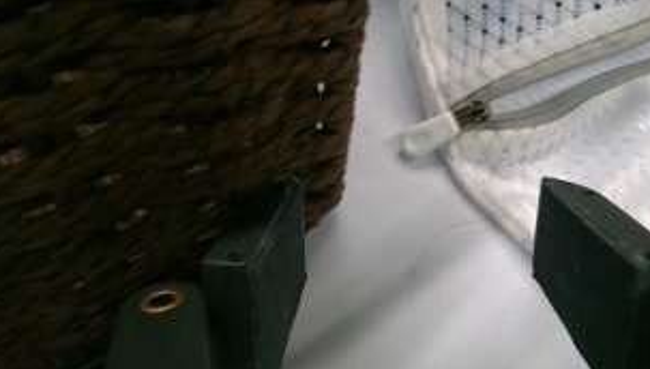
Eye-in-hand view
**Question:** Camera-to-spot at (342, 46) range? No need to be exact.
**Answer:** ~4 inches

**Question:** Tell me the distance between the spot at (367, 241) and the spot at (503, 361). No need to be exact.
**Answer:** ~2 inches

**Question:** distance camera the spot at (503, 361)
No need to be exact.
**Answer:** ~4 inches

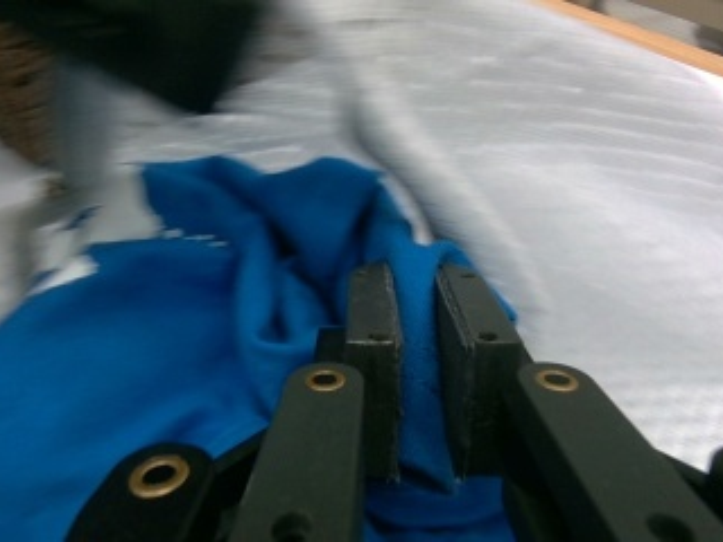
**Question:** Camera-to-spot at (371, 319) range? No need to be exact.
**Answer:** ~3 inches

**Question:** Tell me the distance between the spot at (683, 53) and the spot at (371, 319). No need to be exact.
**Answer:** ~17 inches

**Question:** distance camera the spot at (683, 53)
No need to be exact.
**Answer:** ~15 inches

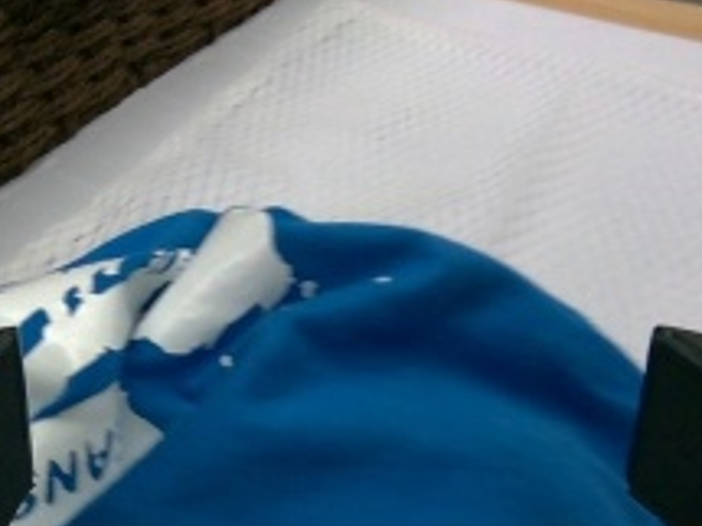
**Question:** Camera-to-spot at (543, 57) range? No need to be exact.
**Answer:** ~14 inches

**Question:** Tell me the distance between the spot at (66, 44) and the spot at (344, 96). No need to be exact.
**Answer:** ~5 inches

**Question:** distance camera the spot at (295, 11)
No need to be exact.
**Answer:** ~15 inches

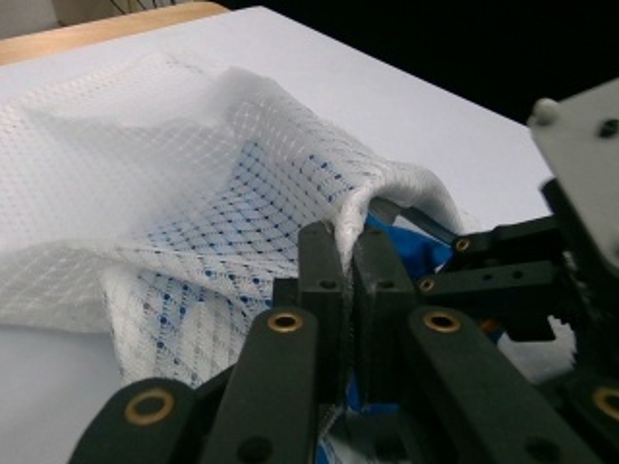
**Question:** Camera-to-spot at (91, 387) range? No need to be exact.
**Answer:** ~7 inches

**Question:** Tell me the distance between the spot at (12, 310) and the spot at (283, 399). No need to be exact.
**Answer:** ~7 inches

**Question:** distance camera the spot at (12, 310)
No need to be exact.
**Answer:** ~7 inches

